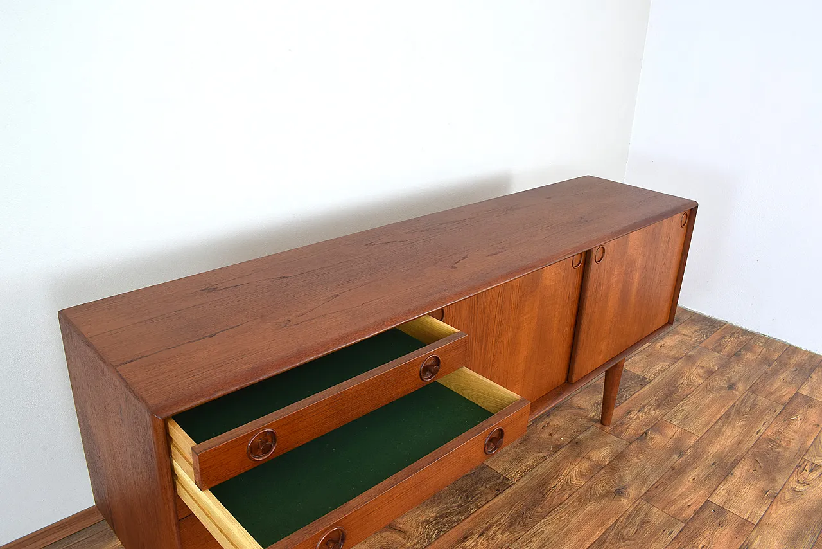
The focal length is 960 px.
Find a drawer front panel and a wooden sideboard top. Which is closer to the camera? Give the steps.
Drawer front panel: pixel (326, 405), depth ≈ 160.9 cm
Wooden sideboard top: pixel (346, 290), depth ≈ 188.3 cm
Depths: 160.9 < 188.3
Closer: drawer front panel
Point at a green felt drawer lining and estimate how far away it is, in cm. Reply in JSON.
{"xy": [295, 385], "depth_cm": 180.0}
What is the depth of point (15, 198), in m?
1.85
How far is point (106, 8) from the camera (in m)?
1.85
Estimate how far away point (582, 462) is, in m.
2.50
